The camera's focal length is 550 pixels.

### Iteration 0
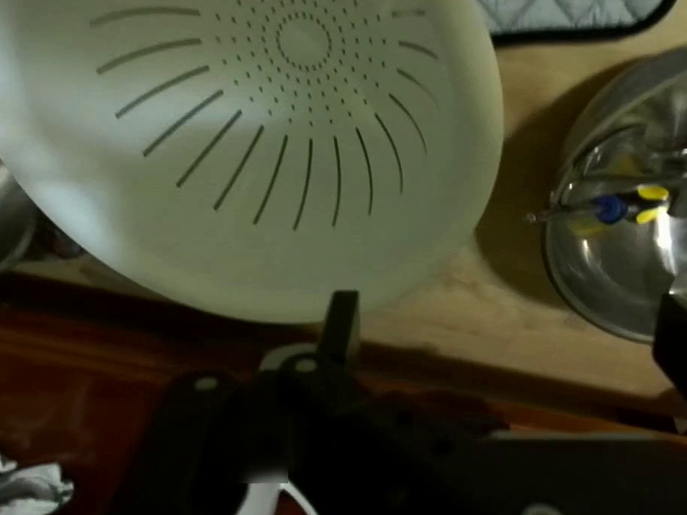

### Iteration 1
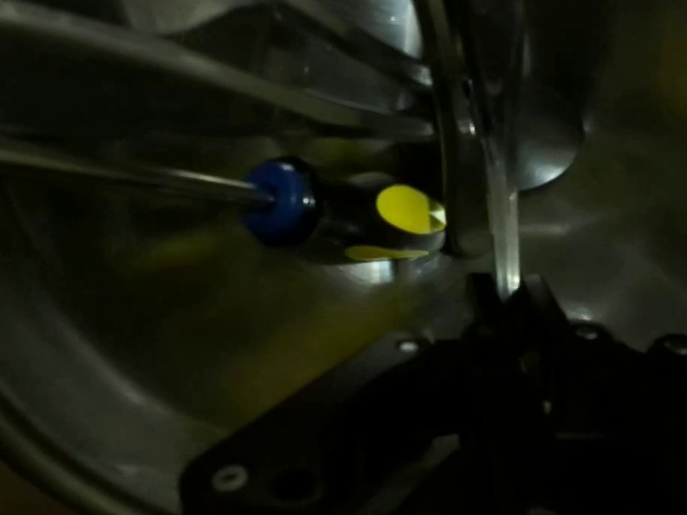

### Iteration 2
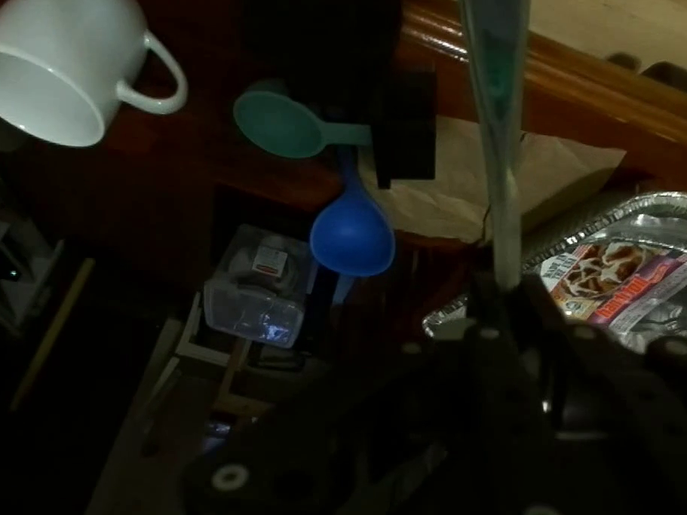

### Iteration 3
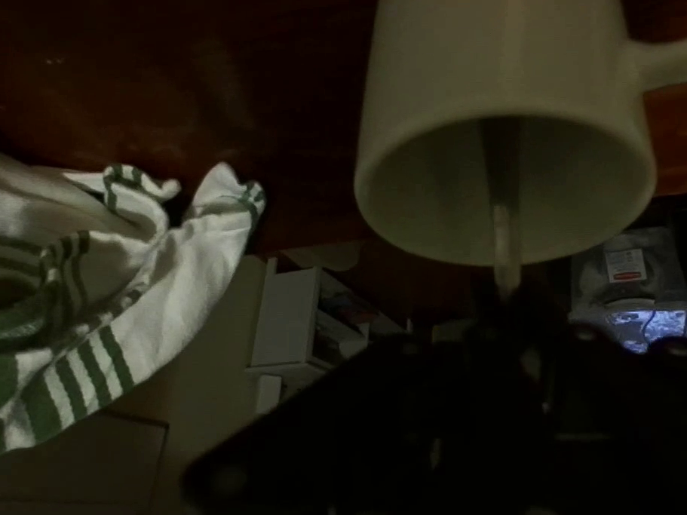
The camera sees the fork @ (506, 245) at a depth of 14.9 cm.
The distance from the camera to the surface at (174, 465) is 223.6 cm.
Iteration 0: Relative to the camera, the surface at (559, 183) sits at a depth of 30.6 cm.
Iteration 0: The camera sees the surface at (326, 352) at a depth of 12.5 cm.
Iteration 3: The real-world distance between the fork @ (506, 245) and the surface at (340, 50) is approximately 14.3 cm.
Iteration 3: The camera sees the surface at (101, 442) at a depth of 198.3 cm.
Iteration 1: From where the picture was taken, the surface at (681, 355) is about 11.1 cm away.
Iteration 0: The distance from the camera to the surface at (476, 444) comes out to 8.5 cm.
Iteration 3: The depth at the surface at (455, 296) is 312.2 cm.
